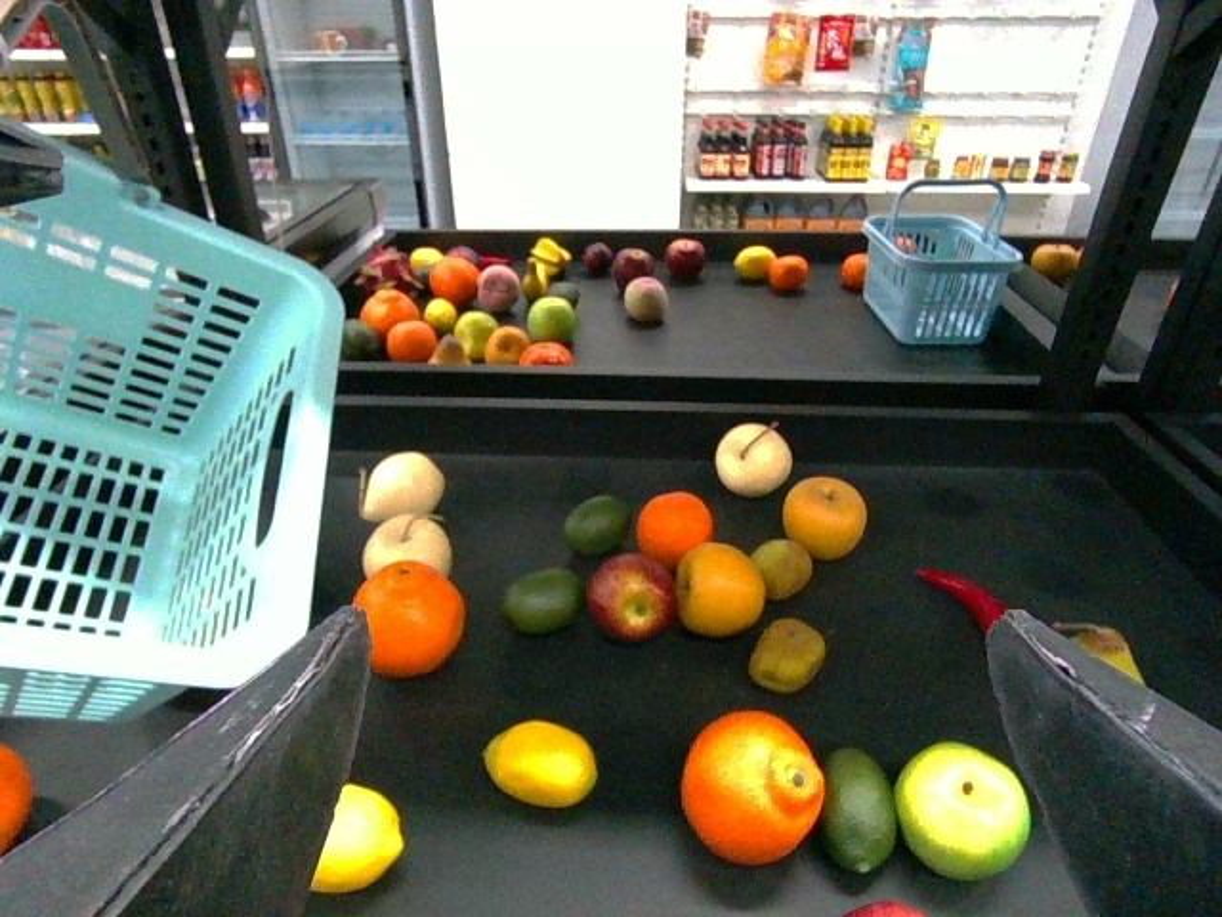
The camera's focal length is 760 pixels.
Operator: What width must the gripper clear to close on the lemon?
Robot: about 8.4 cm
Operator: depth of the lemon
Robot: about 55.9 cm
